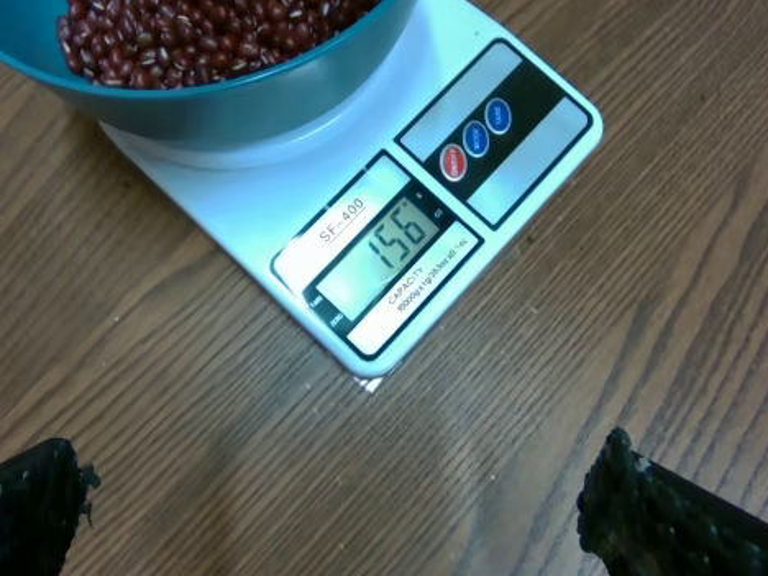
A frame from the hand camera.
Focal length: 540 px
### Gripper needs to go left or right to reach the scale at x=514, y=141?
right

### how far forward must the claw go to be level with the scale at x=514, y=141
(Unit: meters) Roughly is fine.
about 0.15 metres

### Find the left/right offset of the beans at x=210, y=25 relative to the tips of the gripper. (Unit: meters) Roughly is fine.
0.05 metres left

